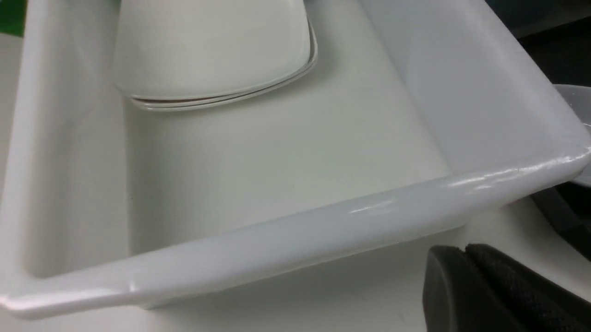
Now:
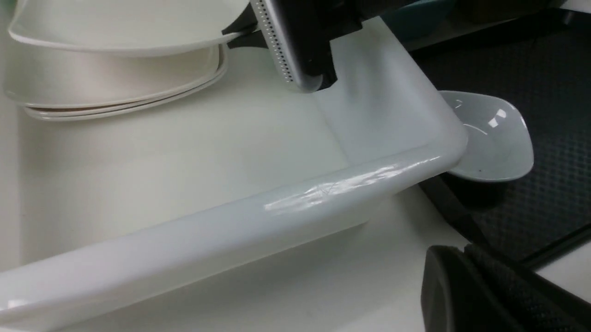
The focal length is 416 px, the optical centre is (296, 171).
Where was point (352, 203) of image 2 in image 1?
[451, 214]
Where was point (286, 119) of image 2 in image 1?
[376, 112]
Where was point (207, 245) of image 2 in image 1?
[298, 249]
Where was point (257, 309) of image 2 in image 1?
[341, 307]
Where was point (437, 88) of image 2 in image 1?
[549, 80]
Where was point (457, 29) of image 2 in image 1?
[575, 12]
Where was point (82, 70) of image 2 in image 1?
[182, 62]
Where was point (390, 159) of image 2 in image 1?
[497, 168]
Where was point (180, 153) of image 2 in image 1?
[269, 144]
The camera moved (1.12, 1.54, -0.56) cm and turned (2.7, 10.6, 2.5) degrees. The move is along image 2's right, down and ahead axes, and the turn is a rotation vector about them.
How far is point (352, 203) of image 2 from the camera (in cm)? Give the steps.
Match in image 1: (451, 214)
Lens distortion: small
Without the rotation = (451, 214) rotated by (-2.7, -10.6, -2.5) degrees = (371, 226)
Disparity in y = 226 - 203 = 23 px
Pixels from centre = 226 - 171 = 55 px
Depth = (focal length * move down - pixels from centre * move ahead) / disparity = (416 * 1.54 - 55 * (-0.56)) / 23 = (640.64 - (-30.8)) / 23 = 671.44 / 23 = 29.2 cm
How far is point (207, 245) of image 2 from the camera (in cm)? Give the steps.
Match in image 1: (298, 249)
Lens distortion: small
Without the rotation = (298, 249) rotated by (-2.7, -10.6, -2.5) degrees = (224, 272)
Disparity in y = 272 - 245 = 27 px
Pixels from centre = 272 - 171 = 101 px
Depth = (focal length * move down - pixels from centre * move ahead) / disparity = (416 * 1.54 - 101 * (-0.56)) / 27 = (640.64 - (-56.56)) / 27 = 697.2 / 27 = 25.8 cm
